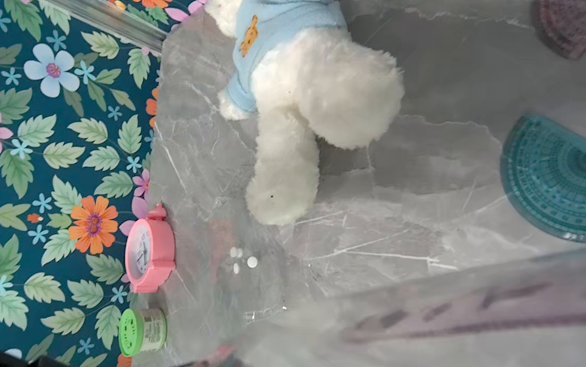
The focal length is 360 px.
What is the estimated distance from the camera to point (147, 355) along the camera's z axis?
57.5 cm

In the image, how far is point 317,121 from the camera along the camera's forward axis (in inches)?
10.64

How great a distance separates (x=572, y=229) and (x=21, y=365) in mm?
312

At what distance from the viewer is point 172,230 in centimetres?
58.0

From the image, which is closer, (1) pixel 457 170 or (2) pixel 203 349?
(1) pixel 457 170

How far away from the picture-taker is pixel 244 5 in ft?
1.196

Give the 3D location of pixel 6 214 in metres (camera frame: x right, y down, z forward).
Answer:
(-0.490, 0.048, 0.547)

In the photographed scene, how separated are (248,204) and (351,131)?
133 mm

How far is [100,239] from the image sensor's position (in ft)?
2.170

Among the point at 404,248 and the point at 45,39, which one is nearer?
the point at 404,248

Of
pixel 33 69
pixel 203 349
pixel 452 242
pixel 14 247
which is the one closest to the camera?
pixel 452 242

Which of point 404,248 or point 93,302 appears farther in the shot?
point 93,302

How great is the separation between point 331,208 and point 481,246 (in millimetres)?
138

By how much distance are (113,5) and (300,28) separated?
0.539 metres

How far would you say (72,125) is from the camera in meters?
0.638

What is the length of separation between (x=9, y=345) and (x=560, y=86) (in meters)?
0.779

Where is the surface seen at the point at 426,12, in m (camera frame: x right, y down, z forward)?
(0.116, -0.142, 0.346)

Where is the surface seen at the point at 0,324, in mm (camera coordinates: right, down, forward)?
(-492, 221, 527)

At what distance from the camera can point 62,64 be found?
0.631m

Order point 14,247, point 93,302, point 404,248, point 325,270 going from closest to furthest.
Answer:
point 404,248 → point 325,270 → point 14,247 → point 93,302

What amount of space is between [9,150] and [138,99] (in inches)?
10.52

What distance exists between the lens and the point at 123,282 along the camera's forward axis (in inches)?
27.08

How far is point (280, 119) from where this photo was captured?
1.136 feet
